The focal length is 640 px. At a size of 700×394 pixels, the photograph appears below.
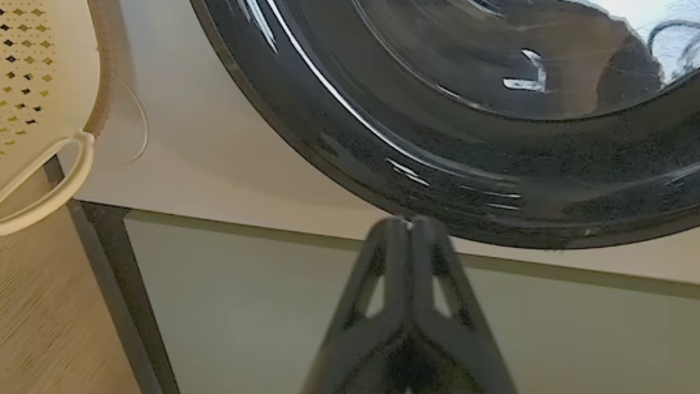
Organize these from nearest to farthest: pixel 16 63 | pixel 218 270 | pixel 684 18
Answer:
pixel 684 18
pixel 16 63
pixel 218 270

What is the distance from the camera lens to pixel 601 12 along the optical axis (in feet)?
1.374

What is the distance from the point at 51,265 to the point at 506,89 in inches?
20.35

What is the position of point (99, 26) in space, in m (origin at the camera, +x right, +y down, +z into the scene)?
(-0.192, -0.131, 0.499)

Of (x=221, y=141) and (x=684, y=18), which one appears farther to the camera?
(x=221, y=141)

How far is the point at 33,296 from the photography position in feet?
2.263

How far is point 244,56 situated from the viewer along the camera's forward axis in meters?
0.460

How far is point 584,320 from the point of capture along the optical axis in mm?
564

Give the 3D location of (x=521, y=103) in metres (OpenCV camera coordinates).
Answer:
(0.130, -0.070, 0.469)

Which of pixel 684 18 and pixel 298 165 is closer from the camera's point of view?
pixel 684 18

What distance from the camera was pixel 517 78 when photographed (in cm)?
46.0

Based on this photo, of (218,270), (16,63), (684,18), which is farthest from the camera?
(218,270)

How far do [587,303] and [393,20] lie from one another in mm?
298

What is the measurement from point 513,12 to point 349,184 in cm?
17.9

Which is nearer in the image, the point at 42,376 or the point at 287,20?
the point at 287,20

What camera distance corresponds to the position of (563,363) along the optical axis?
603 mm

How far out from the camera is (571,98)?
456 millimetres

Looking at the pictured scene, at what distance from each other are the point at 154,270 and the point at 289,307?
0.501 ft

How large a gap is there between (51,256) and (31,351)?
9.9 cm

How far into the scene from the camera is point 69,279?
29.18 inches

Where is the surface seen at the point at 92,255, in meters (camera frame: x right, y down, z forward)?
(-0.294, 0.066, 0.768)

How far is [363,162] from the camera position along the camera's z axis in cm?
48.6

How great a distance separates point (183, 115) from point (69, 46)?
0.104m
